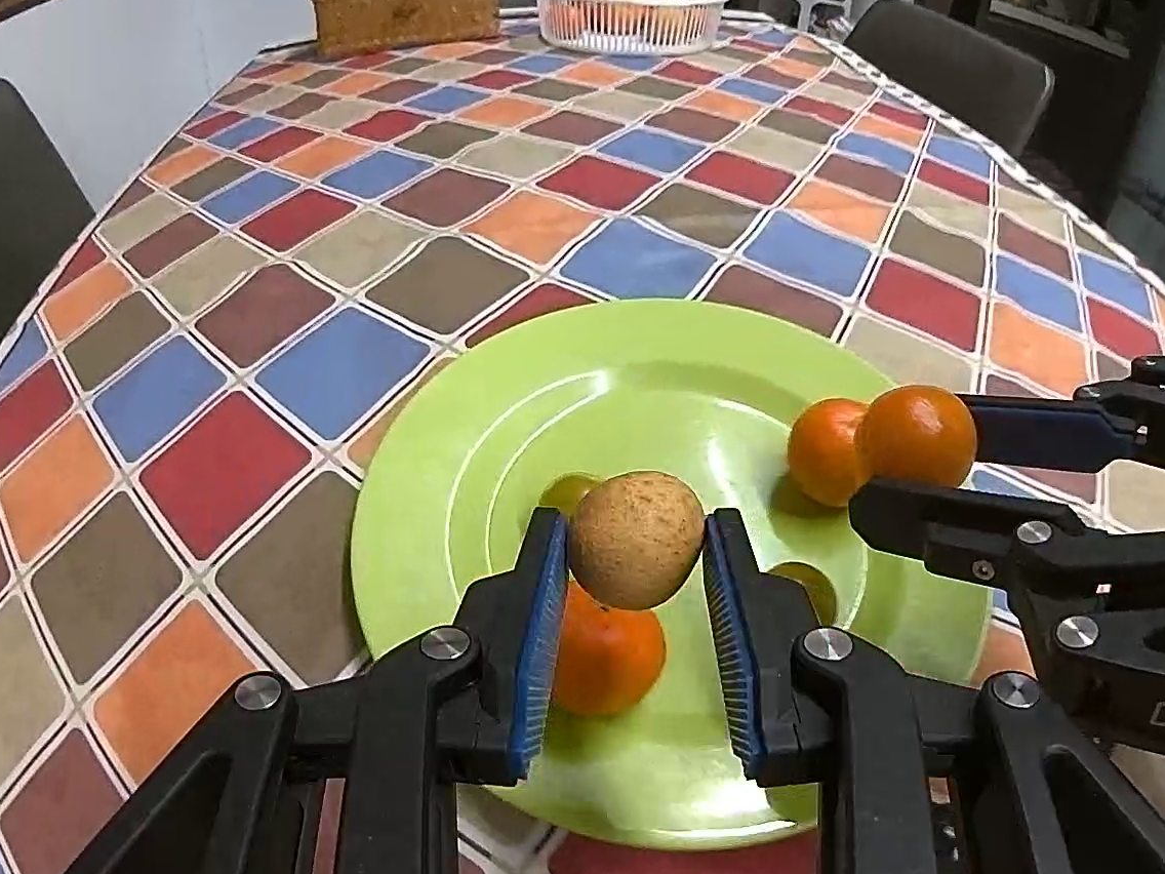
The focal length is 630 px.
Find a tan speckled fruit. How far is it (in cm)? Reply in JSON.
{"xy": [639, 527], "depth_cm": 11.2}
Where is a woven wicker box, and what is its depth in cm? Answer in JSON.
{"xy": [445, 4], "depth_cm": 70.7}
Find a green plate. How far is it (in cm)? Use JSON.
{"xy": [684, 388], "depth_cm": 26.2}
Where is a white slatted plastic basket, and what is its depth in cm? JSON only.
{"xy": [673, 23], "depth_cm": 70.7}
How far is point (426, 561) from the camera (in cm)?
18.5
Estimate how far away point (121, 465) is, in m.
0.213
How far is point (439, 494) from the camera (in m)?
0.206
